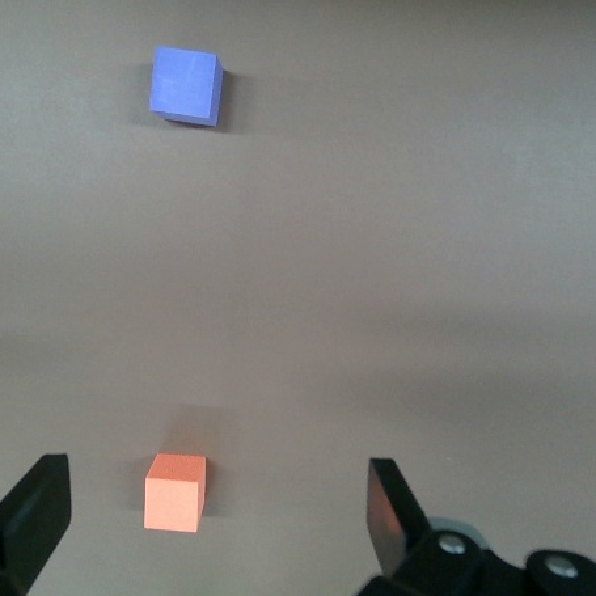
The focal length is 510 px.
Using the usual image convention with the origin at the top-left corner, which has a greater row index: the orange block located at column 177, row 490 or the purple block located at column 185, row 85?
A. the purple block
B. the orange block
B
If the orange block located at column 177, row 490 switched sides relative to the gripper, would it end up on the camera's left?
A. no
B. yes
A
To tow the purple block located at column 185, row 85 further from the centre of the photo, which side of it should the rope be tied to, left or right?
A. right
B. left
B
